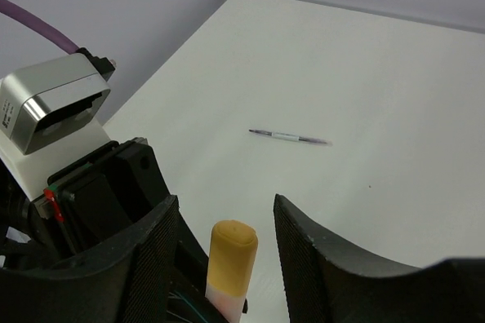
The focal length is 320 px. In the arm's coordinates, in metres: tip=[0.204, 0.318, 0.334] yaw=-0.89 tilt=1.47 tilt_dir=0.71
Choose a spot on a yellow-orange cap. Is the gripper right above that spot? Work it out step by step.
Yellow-orange cap: at (234, 240)
Where the gripper would land: (300, 311)
Gap right in the picture ~ 0.001 m
Gap up in the picture ~ -0.014 m (measured parallel to the ground, though from here the point appears above the landing spot)
Picture right, in the arm's axes = (cos(yaw), sin(yaw)) = (cos(-0.89), sin(-0.89)) = (0.629, -0.777)
Picture up, in the arm's axes = (-sin(yaw), cos(yaw)) = (0.777, 0.629)
Move = gap right * picture right + gap up * picture up = 0.001 * (0.629, -0.777) + (-0.014) * (0.777, 0.629) = (-0.010, -0.010) m
Goal = tip + move = (0.204, 0.318) + (-0.010, -0.010) = (0.194, 0.308) m
Length of the move = sqrt((-0.010)**2 + (-0.010)**2) = 0.014 m
Lined up (within 0.02 m)? 0.014 < 0.02, so yes
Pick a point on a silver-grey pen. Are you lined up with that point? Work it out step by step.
Silver-grey pen: at (283, 136)
Where the gripper would land: (300, 311)
Gap right in the picture ~ 0.008 m (measured parallel to the ground, though from here the point appears left of the landing spot)
Gap up in the picture ~ 0.274 m
Picture right, in the arm's axes = (cos(yaw), sin(yaw)) = (cos(-0.89), sin(-0.89)) = (0.629, -0.777)
Picture up, in the arm's axes = (-sin(yaw), cos(yaw)) = (0.777, 0.629)
Move = gap right * picture right + gap up * picture up = 0.008 * (0.629, -0.777) + 0.274 * (0.777, 0.629) = (0.218, 0.166) m
Goal = tip + move = (0.204, 0.318) + (0.218, 0.166) = (0.422, 0.484) m
Length of the move = sqrt(0.218**2 + 0.166**2) = 0.274 m
Lined up (within 0.02 m)? 0.274 >= 0.02, so no
